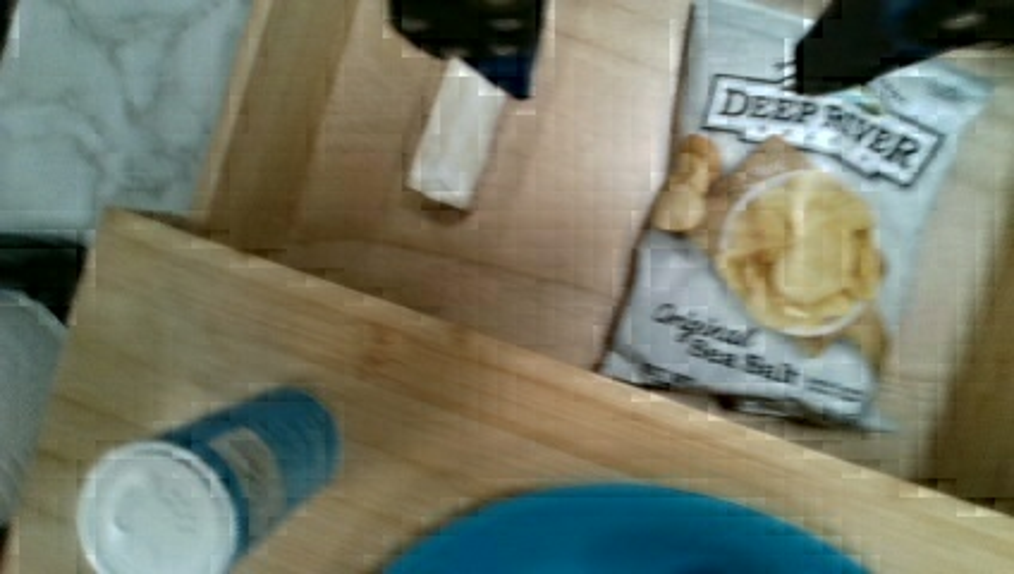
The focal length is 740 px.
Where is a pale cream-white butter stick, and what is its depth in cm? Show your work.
Position in the image: (455, 144)
Endpoints: (429, 124), (492, 147)
Size in the image = sqrt((492 - 429)**2 + (147 - 124)**2) = 67 px
True size ~ 3.1 cm
Distance = focal length * true size / size in the image = 740 * 3.1 / 67 = 34.2 cm
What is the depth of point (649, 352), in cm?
33.7
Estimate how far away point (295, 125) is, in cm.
34.8
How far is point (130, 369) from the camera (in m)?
0.28
